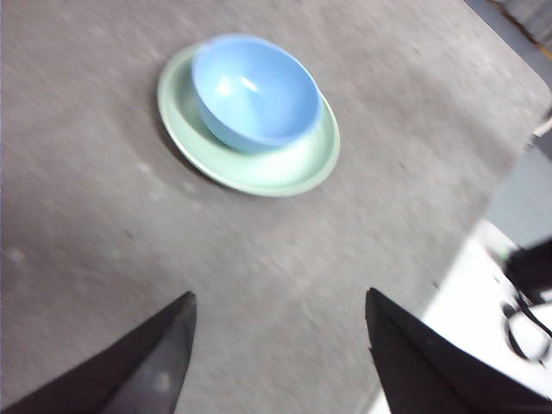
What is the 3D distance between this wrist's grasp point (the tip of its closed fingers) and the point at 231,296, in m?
0.231

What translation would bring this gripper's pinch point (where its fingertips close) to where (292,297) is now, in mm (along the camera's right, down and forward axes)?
(9, 55, 244)

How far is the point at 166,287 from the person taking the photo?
1.065ft

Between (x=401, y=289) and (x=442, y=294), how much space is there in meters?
0.054

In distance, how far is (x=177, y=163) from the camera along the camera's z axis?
382mm

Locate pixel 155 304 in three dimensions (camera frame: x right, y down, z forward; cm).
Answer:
(-10.2, 7.8, 31.5)

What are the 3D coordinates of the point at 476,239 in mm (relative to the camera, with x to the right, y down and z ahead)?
(248, 41, 503)

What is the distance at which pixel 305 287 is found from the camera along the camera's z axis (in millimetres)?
378

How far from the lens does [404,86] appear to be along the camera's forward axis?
596mm

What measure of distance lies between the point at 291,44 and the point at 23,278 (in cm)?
42.1

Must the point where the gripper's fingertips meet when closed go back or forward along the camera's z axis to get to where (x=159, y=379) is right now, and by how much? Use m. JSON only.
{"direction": "back", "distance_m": 0.030}

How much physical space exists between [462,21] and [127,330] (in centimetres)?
82.1

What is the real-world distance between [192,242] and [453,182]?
14.66 inches

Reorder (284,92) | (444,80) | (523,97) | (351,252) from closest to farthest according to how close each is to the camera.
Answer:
(351,252) → (284,92) → (444,80) → (523,97)

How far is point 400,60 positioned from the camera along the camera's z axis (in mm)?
624

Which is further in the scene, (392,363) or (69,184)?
(69,184)

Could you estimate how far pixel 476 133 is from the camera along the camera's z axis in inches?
24.31

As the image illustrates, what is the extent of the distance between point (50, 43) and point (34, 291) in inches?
9.78

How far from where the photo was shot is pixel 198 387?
0.991 ft

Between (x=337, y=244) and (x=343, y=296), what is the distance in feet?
0.183

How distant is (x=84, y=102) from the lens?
1.218ft

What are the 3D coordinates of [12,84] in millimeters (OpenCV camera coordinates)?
(-242, -111, 351)

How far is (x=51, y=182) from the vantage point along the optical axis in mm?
325

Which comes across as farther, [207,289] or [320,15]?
[320,15]

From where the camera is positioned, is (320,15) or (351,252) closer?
(351,252)

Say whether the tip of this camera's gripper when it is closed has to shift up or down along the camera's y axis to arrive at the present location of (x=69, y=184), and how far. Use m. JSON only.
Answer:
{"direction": "up", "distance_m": 0.049}

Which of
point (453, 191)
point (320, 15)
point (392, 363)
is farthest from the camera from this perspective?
point (320, 15)
